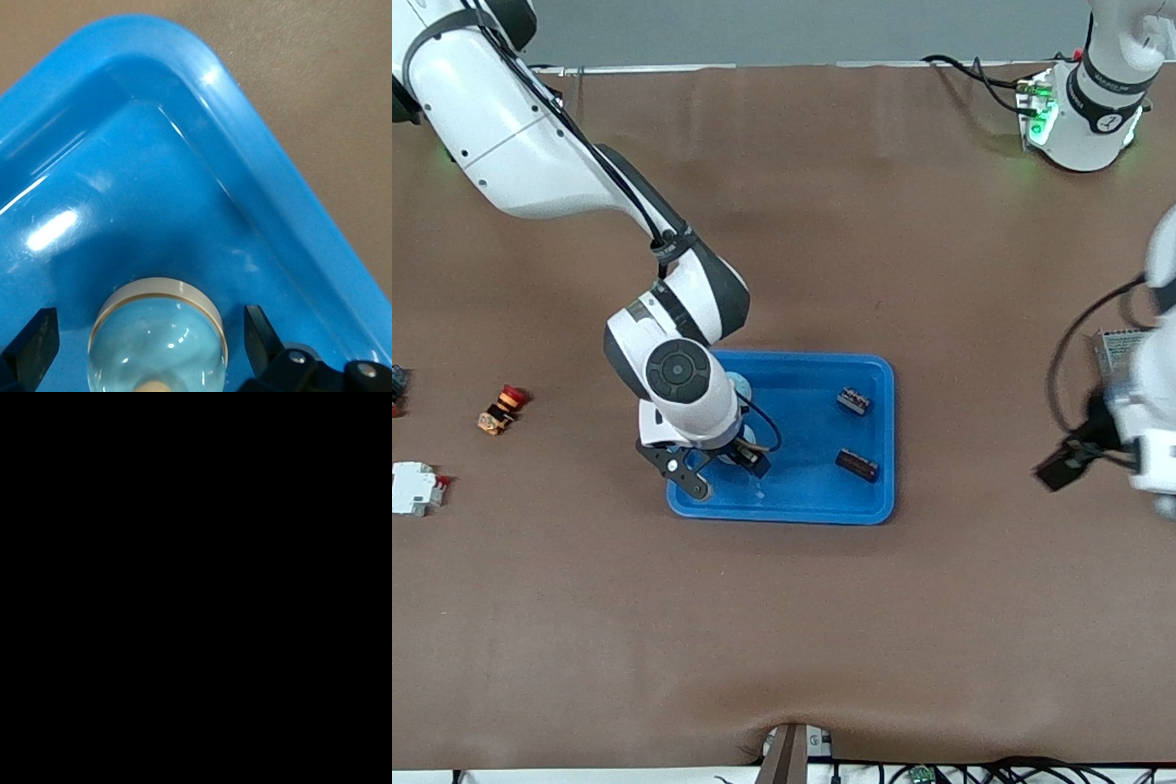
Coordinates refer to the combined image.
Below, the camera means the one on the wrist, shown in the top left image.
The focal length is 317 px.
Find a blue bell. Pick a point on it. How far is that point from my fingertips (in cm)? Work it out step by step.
Where the fingertips would meet: pixel (150, 312), depth: about 16.4 cm
Blue bell: pixel (158, 343), depth: about 11.7 cm
Forward = object depth - fingertip depth = 11.7 - 16.4 = -4.7 cm
Right of the fingertips: about 0.6 cm
Down from the fingertips: about -0.5 cm
Total distance = sqrt(forward^2 + right^2 + down^2) = sqrt((-4.7)^2 + 0.6^2 + (-0.5)^2) = 4.8 cm
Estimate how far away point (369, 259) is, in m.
0.146
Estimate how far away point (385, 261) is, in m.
0.146
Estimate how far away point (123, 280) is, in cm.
14.7
